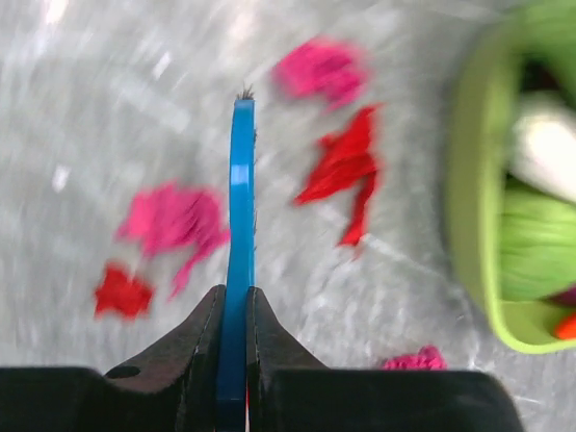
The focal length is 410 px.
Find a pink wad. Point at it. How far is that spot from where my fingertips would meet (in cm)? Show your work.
Where the fingertips would meet: at (236, 298), depth ~ 14.9 cm
Pink wad: at (171, 218), depth ~ 31.4 cm
Forward = object depth - fingertip depth = 31.4 - 14.9 = 16.5 cm
Right of the fingertips ~ -5.6 cm
Down from the fingertips ~ -4.1 cm
Total distance = sqrt(forward**2 + right**2 + down**2) = sqrt(16.5**2 + (-5.6)**2 + (-4.1)**2) = 17.9 cm
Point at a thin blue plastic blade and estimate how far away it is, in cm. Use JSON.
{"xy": [233, 396], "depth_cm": 4.0}
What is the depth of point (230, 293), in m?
0.14
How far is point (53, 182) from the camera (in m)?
0.29
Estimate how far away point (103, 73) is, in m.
0.28
